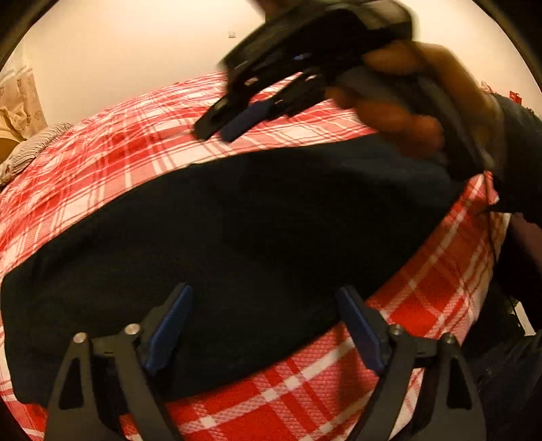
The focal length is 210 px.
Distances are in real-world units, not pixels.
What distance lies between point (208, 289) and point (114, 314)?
6.4cm

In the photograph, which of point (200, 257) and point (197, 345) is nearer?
point (197, 345)

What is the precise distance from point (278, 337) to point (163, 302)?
0.068 metres

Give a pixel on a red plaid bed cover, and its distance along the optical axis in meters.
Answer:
(136, 136), 0.305 meters

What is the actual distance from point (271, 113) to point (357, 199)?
0.119 m

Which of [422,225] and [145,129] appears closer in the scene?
[422,225]

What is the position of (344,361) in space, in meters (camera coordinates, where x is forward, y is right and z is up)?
(0.096, 0.046, -0.075)

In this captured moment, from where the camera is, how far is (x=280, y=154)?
18.8 centimetres

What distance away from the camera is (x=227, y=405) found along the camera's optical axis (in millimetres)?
81

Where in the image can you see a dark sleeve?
(522,153)

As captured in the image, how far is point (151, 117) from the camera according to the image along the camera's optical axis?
0.384 meters

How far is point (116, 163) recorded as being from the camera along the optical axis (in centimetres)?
23.8

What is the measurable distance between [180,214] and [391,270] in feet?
0.520

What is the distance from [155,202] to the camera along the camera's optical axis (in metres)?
0.148

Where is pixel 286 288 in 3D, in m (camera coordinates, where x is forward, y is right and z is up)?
(0.115, 0.012, -0.032)

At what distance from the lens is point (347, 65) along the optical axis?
9.6 cm

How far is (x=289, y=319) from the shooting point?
10.5 centimetres

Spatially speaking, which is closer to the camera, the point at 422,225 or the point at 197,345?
the point at 197,345

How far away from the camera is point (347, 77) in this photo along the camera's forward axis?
0.099 metres
